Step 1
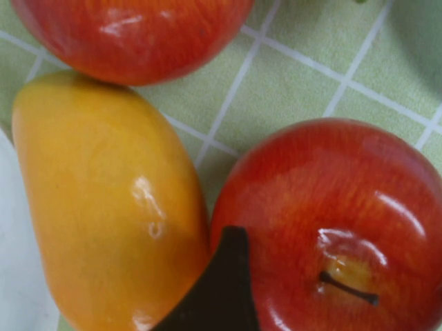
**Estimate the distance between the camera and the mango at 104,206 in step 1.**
13.4 cm.

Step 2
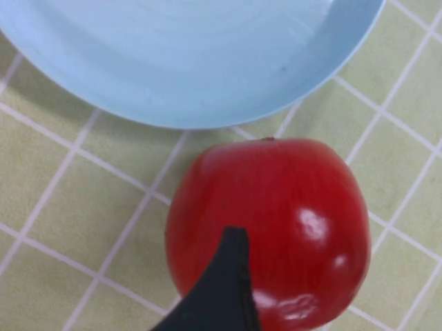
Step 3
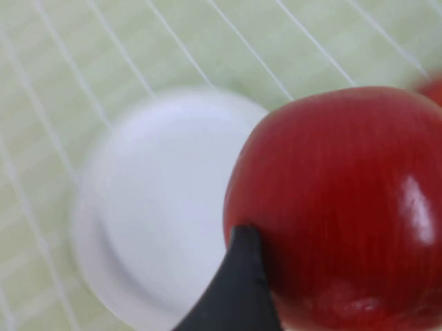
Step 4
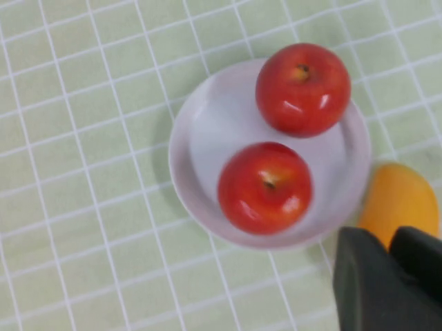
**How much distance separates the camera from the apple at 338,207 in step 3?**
10.0 cm.

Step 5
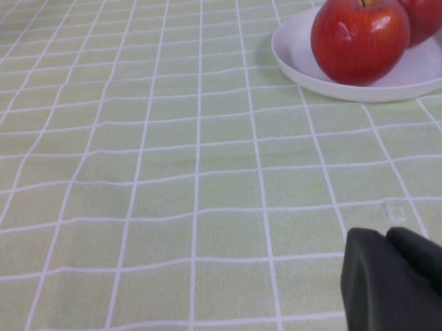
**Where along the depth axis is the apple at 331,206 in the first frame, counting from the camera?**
11.1 cm.

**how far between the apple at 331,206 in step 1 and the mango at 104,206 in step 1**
7.0 cm.

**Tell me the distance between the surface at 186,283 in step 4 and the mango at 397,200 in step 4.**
19.8 cm.

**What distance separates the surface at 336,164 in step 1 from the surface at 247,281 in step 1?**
4.7 cm.

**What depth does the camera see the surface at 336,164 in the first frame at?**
11.3 cm.

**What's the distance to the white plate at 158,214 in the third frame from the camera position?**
33.8 cm.

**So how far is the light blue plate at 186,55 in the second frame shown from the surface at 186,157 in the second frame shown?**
4.7 cm.

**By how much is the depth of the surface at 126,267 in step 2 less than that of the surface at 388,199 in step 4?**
14.1 cm.

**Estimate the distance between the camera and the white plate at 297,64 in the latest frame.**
41.5 cm.

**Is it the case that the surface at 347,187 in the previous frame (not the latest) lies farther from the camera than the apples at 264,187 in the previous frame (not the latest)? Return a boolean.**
True

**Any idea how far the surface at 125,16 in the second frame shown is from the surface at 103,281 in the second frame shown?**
12.3 cm.

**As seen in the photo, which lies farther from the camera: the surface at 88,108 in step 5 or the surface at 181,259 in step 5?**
The surface at 88,108 in step 5.

